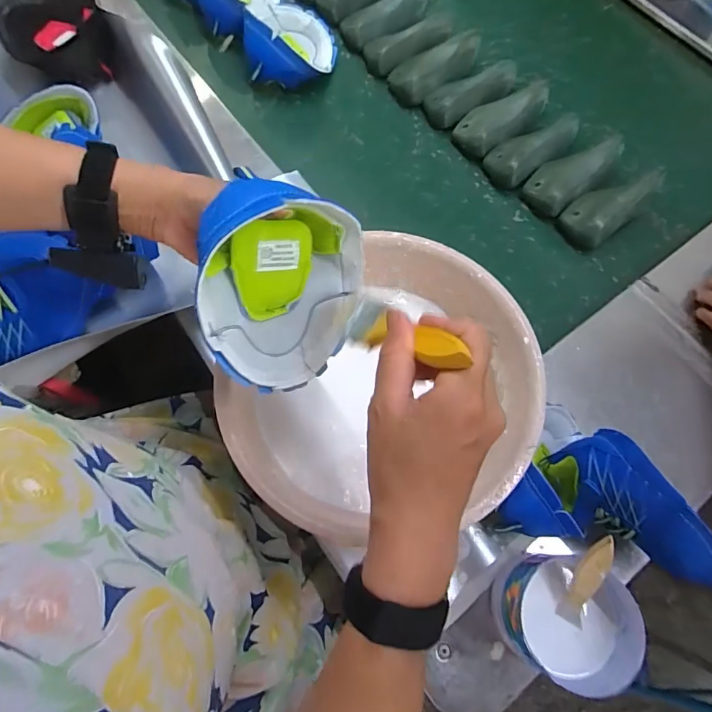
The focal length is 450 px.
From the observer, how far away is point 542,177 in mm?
693

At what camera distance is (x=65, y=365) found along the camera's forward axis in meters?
0.503

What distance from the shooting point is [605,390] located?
56.6cm

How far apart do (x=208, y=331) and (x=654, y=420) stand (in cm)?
53.6

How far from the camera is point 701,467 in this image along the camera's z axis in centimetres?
53.3

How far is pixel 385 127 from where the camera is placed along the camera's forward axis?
74.7cm

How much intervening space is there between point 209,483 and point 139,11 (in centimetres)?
86.4

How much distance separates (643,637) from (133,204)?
22.42 inches

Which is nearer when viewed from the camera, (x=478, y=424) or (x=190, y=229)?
(x=478, y=424)

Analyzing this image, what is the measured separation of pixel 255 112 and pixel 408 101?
258mm

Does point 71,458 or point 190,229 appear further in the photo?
point 190,229

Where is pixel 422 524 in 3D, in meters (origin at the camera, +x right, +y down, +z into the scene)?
(0.036, 0.091, 0.242)

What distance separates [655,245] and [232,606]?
748mm

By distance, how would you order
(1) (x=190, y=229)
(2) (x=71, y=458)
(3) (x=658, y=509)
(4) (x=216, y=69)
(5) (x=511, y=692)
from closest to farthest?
1. (2) (x=71, y=458)
2. (1) (x=190, y=229)
3. (3) (x=658, y=509)
4. (5) (x=511, y=692)
5. (4) (x=216, y=69)

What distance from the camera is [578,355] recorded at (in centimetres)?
58.6

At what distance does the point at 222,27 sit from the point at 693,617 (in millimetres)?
1728

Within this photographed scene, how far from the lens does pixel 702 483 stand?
1.729 ft

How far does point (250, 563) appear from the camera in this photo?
0.421 meters

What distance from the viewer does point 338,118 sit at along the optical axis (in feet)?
2.431

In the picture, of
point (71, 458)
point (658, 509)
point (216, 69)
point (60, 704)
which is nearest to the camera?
point (60, 704)

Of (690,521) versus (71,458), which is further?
(690,521)

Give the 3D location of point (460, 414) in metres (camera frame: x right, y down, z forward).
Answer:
(0.054, 0.030, 0.230)

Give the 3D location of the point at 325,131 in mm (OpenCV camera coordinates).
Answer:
(-50, -370, 734)
